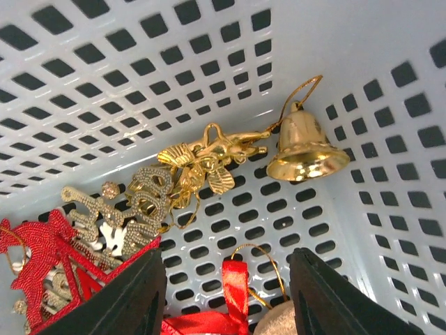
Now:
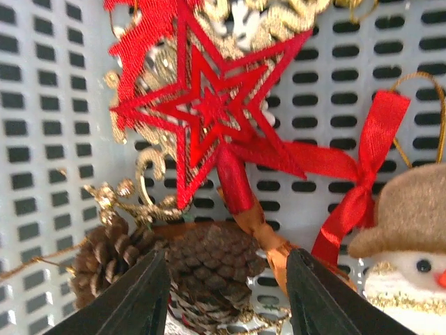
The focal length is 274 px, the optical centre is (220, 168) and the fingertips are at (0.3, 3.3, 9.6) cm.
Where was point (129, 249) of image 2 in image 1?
out of view
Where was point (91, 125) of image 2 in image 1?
out of view
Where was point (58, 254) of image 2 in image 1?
out of view
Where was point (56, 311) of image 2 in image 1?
out of view
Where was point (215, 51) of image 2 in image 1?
[95, 268]
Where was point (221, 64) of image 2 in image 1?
[102, 275]
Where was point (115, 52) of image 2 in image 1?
[17, 285]
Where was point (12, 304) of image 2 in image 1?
out of view
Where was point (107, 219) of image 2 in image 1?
out of view
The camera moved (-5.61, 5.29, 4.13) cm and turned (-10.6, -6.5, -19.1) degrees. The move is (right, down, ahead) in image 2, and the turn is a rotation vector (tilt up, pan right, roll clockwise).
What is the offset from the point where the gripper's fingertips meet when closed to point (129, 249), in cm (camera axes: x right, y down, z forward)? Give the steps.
In image 1: out of view, so can't triangulate
Depth by eye ≈ 11.0 cm
Right of the camera = (x - centre x) × depth / focal length = (129 - 220) × 11.0 / 274 = -3.7 cm
Down from the camera = (y - centre y) × depth / focal length = (249 - 168) × 11.0 / 274 = 3.3 cm
Offset = (right, down, depth) - fingertips = (-3.7, 3.3, 11.0) - (0.3, 3.3, 9.6) = (-4.0, 0.0, 1.4) cm
Between the fingers? maybe
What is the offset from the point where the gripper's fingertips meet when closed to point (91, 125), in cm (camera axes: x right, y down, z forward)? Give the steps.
In image 1: out of view, so can't triangulate
Depth by eye ≈ 13.2 cm
Right of the camera = (x - centre x) × depth / focal length = (91 - 220) × 13.2 / 274 = -6.2 cm
Down from the camera = (y - centre y) × depth / focal length = (125 - 168) × 13.2 / 274 = -2.1 cm
Offset = (right, down, depth) - fingertips = (-6.2, -2.1, 13.2) - (0.3, 3.3, 9.6) = (-6.5, -5.4, 3.6) cm
Between the fingers? no
